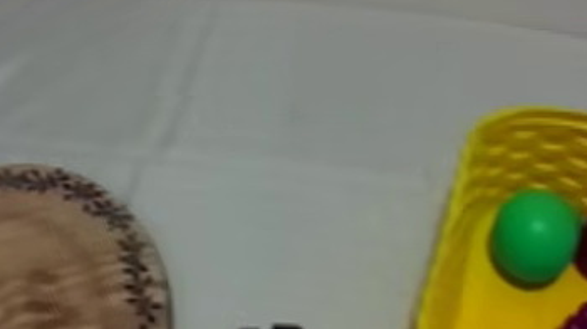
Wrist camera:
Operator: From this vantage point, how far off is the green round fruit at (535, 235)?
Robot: Around 0.423 metres.
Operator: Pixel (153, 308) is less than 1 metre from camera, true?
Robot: Yes.
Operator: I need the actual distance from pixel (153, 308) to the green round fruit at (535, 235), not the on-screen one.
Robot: Around 0.274 metres.
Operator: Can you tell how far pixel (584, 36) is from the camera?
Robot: Around 0.602 metres.
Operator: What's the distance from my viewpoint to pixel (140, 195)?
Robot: Around 0.522 metres.
